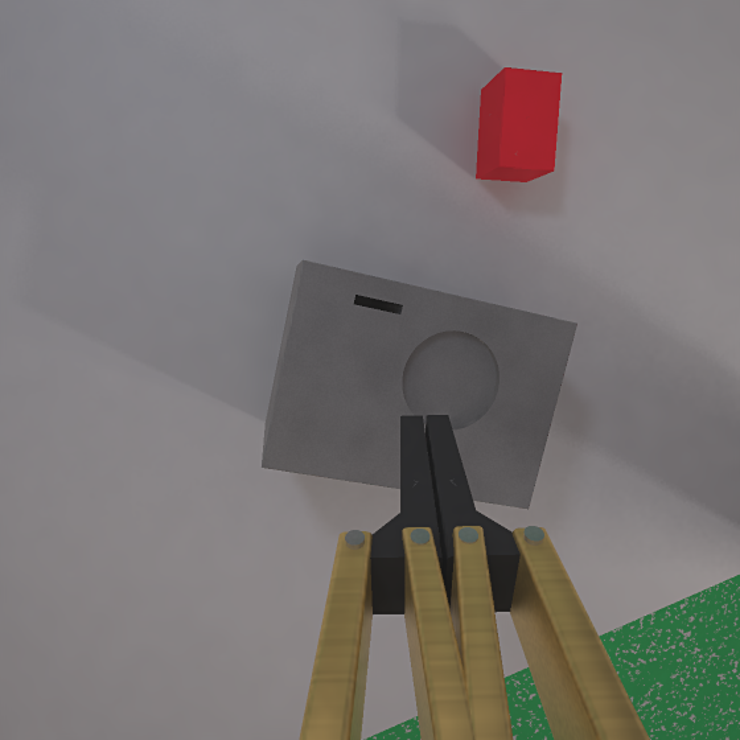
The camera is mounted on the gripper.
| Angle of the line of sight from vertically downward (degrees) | 13 deg |
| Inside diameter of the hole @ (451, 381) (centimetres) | 4.5 centimeters |
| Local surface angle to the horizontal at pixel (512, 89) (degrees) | 1 deg |
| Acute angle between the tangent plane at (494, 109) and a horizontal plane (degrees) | 90 deg |
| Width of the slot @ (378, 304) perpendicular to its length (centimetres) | 0.4 centimeters |
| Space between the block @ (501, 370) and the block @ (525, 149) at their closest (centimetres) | 7.0 centimeters |
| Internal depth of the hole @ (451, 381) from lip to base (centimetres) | 0.4 centimeters |
